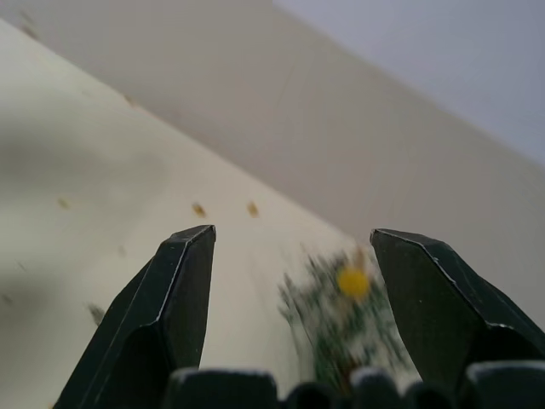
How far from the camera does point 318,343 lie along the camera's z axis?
0.961 ft

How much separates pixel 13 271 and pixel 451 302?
288 mm

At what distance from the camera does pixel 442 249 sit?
2.96 inches

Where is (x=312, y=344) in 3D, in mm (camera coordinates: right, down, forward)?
(38, 124, 292)

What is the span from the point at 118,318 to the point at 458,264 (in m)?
0.069

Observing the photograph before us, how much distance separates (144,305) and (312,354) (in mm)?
258

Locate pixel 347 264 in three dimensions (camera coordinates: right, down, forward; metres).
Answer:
(0.083, 0.065, 0.357)

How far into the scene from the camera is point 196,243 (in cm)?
8.1

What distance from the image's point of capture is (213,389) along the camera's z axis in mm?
49

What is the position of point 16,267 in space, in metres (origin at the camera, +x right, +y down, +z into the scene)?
(-0.187, 0.048, 0.246)

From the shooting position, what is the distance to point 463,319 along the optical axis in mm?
63

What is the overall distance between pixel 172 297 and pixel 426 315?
0.054 m

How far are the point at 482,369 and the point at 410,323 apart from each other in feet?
0.092

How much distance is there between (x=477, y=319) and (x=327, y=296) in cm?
27.1

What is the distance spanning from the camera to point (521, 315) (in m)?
0.060

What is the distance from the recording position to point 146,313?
2.39 inches

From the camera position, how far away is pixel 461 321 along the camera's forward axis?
0.063m

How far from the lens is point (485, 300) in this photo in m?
0.062
